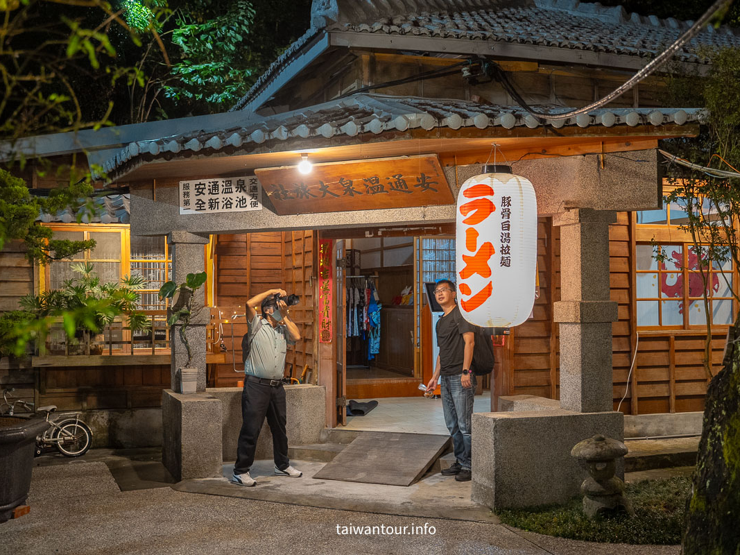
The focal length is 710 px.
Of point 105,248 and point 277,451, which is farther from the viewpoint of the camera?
point 105,248

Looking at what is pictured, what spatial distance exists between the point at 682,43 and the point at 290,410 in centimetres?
689

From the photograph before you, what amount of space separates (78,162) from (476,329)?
29.2 ft

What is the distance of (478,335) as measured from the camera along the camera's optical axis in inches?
331

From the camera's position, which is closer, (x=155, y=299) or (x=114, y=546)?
(x=114, y=546)

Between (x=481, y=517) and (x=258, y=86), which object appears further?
(x=258, y=86)

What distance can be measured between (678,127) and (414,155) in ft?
9.04

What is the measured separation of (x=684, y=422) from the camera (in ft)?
33.6

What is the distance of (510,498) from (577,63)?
20.9 feet

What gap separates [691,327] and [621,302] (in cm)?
125

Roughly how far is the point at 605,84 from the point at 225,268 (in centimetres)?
728

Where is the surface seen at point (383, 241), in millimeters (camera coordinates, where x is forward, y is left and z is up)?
(15661, -292, 801)

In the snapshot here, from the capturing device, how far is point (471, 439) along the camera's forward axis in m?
7.52

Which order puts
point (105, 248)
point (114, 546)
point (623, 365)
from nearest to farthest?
point (114, 546)
point (623, 365)
point (105, 248)

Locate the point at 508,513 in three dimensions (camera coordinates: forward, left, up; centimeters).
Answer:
(687, -135, -229)

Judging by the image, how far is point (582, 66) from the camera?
1050cm

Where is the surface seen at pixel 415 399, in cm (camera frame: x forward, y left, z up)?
(1263, -80, -218)

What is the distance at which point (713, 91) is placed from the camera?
778cm

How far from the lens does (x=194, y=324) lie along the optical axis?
9208mm

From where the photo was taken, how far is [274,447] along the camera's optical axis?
864 cm

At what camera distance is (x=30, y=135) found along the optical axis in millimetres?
3161

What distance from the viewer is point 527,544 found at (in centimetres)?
611

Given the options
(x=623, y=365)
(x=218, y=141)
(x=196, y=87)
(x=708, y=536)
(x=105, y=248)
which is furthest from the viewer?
(x=196, y=87)
